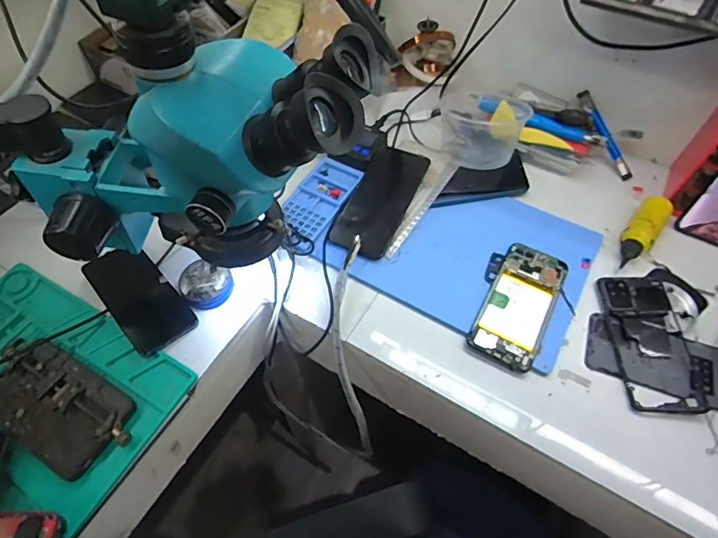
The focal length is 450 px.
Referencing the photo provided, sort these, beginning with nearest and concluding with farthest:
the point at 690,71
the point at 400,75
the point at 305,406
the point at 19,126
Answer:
the point at 19,126
the point at 690,71
the point at 400,75
the point at 305,406

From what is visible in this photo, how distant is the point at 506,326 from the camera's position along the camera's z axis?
508 mm

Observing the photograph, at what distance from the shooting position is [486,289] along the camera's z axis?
0.554 meters

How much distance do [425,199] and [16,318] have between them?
516mm

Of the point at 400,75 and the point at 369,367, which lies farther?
the point at 400,75

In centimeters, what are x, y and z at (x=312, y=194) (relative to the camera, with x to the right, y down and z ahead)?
(-6.4, -10.3, 62.3)

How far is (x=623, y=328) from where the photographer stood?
527 mm

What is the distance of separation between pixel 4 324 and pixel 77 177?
0.257m

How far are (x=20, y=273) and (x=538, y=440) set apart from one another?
2.778ft

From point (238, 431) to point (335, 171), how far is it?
80.3 cm

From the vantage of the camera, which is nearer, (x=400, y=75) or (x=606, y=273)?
(x=606, y=273)

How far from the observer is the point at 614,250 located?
58.5 cm

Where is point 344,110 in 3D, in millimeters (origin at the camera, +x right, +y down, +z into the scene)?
(-10, -102, 293)

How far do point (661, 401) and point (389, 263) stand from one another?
319 mm

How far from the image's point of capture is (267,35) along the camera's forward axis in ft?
2.318

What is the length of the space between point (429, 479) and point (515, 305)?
78.4 centimetres

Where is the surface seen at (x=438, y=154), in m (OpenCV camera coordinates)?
(0.110, -0.159, 0.635)

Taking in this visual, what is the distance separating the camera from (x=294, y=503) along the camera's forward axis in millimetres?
1121

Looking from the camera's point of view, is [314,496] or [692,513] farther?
[314,496]

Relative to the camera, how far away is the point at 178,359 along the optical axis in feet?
1.618

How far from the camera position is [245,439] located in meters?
1.155

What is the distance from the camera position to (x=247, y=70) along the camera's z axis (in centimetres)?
33.9

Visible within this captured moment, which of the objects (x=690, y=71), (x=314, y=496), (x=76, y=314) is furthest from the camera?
(x=314, y=496)
